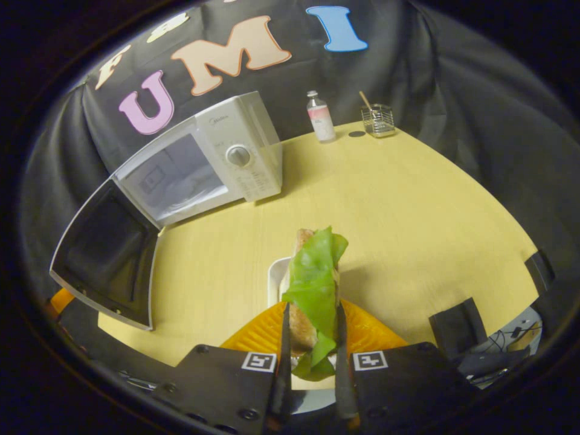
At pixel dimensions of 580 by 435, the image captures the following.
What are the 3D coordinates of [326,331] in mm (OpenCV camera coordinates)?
(18, 70, 86)

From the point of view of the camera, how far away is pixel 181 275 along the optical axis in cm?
34.8

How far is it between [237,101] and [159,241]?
1.536ft

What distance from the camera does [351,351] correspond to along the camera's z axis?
2.64 inches

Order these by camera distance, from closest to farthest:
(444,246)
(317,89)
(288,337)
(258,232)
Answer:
(288,337) → (444,246) → (258,232) → (317,89)

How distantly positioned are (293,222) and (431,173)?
0.322 metres

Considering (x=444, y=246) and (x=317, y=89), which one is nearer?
(x=444, y=246)

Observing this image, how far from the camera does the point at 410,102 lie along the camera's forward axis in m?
0.528

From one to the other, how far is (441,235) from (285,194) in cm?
32.4

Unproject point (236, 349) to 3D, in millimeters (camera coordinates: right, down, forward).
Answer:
(-29, 72, 71)

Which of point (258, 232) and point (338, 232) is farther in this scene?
point (258, 232)

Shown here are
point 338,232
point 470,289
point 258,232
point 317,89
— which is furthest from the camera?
point 317,89

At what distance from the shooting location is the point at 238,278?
30.2 cm

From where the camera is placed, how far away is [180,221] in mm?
501

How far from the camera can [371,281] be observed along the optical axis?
22.8 centimetres

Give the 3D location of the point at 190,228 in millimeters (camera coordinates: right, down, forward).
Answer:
(-263, 31, 458)

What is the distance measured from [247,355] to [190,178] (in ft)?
1.806

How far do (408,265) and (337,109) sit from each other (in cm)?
64.1

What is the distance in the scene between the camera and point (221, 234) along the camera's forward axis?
39.8cm

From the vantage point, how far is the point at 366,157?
0.437 m

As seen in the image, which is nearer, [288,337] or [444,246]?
[288,337]

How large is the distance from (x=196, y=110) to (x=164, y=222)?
471 millimetres

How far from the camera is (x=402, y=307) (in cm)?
18.5
